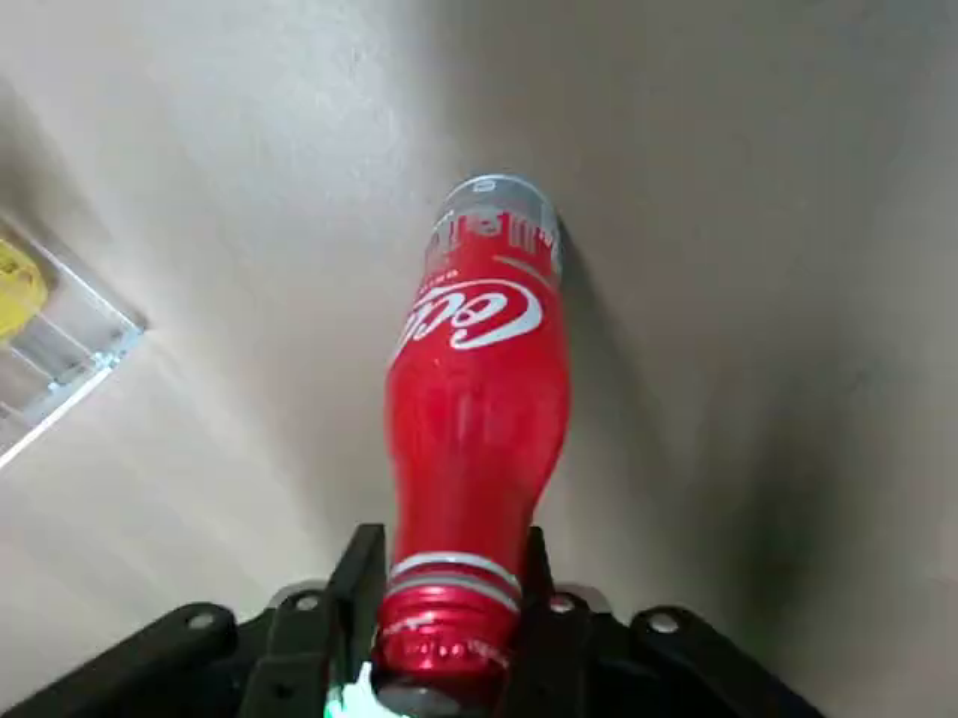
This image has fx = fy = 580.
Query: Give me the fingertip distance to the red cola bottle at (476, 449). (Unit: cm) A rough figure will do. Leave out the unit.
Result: 4
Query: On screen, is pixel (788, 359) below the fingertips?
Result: no
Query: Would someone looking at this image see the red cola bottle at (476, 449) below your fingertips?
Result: no
